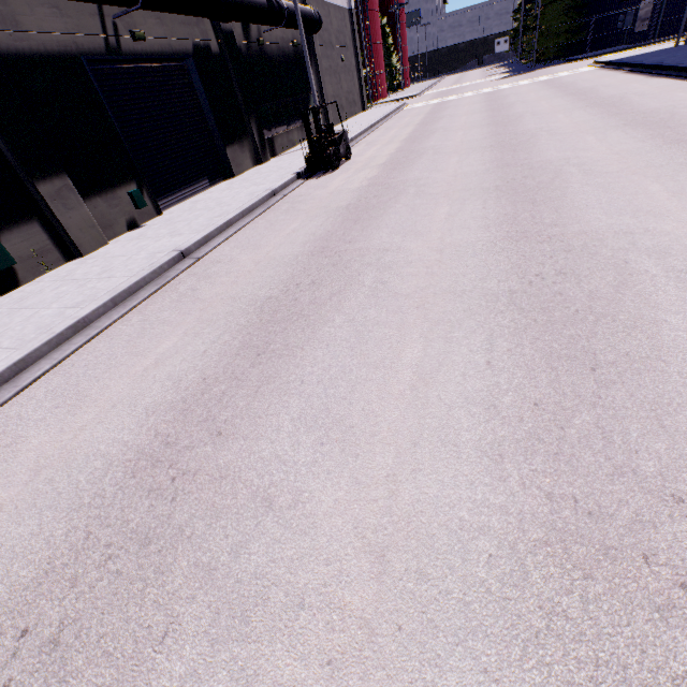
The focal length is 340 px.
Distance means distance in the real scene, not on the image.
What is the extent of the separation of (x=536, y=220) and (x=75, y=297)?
914 centimetres

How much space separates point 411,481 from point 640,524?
4.83ft

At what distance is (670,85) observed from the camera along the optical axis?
14148 mm

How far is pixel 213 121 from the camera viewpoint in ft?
48.0

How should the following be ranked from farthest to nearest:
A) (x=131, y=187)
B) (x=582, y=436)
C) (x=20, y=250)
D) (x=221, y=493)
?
(x=131, y=187) → (x=20, y=250) → (x=221, y=493) → (x=582, y=436)

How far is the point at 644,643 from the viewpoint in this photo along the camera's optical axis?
1.79 metres

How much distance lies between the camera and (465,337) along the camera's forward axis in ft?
13.2

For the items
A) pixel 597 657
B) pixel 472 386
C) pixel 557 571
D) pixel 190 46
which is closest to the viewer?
pixel 597 657

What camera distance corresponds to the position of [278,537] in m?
2.61

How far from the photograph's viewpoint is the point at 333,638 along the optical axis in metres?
2.07

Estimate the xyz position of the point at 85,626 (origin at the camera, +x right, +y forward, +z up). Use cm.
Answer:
(-179, 239, -197)

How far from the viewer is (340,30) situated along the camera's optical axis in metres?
27.8

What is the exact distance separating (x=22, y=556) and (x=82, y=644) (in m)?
1.17

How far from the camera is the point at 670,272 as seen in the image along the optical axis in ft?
13.9

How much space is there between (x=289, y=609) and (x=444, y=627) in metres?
0.97

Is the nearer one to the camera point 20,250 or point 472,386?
point 472,386

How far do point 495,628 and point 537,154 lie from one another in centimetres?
1153

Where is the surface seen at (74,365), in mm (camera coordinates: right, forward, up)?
(-4198, 5363, -344)

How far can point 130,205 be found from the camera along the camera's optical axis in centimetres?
1120

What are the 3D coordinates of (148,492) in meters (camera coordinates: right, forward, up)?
(-1.80, 3.18, -1.38)

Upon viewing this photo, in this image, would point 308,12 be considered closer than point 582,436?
No

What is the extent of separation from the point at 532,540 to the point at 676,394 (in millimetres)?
1900

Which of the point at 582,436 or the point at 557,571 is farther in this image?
the point at 582,436
